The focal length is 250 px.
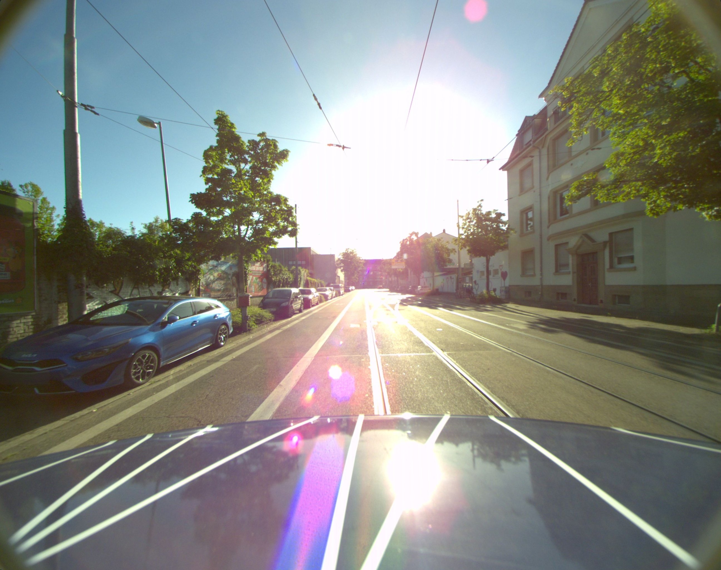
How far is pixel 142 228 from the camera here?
9465 mm

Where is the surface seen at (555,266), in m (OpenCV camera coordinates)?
(12.04, -1.33, 15.76)

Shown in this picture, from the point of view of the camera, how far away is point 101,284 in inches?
291

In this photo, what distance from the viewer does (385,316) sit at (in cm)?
1340

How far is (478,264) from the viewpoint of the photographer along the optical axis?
26981 mm

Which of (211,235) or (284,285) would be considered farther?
(284,285)

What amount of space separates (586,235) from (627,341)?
27.1 ft

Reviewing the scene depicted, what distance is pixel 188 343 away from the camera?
5.58 metres

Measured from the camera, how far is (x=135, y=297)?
28.3ft

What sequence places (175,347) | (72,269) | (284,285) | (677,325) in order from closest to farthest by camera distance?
(175,347) → (72,269) → (677,325) → (284,285)

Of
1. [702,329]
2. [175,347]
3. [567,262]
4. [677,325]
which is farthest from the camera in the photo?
[567,262]

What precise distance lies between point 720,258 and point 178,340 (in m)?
16.5

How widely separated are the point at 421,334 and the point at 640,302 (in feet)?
33.7

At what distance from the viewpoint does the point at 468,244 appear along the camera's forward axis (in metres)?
21.2

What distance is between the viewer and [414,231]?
143 ft

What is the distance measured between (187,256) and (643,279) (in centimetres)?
1840

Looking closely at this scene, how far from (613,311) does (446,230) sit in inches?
1882

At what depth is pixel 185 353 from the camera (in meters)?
5.47

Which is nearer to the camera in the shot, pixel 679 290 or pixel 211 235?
pixel 211 235

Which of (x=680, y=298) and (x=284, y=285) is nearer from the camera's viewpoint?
(x=680, y=298)

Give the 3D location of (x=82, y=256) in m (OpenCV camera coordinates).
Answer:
(-7.07, -0.78, 6.41)

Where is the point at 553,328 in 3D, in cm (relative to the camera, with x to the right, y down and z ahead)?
(733, 153, 965)

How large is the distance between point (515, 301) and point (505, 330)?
13.5m
